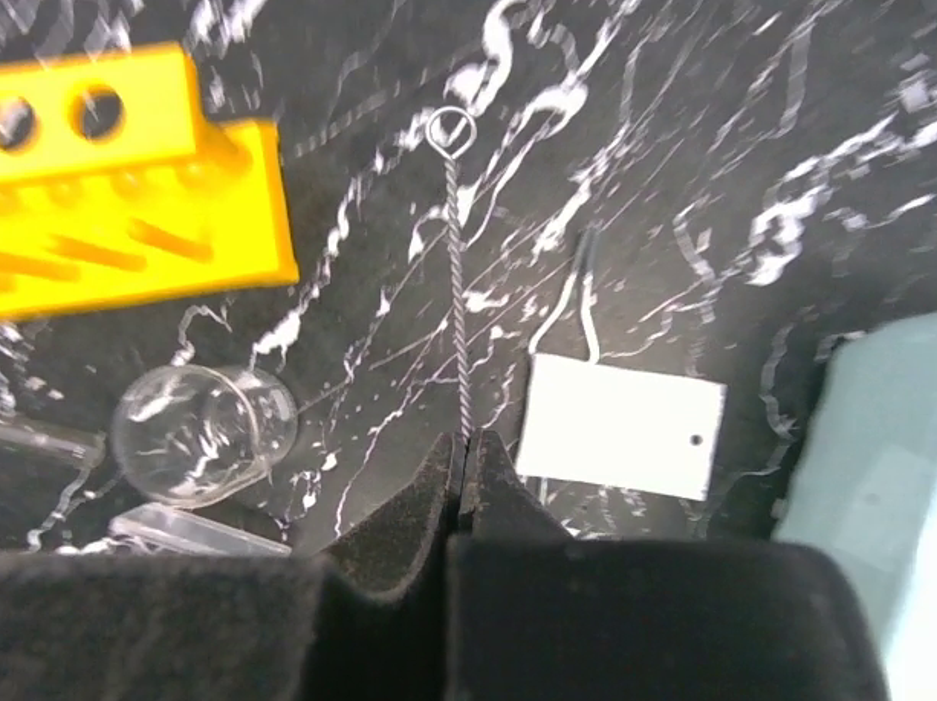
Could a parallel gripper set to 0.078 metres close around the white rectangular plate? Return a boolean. true
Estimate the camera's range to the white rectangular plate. 0.326 metres
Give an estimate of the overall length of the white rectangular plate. 0.096 metres
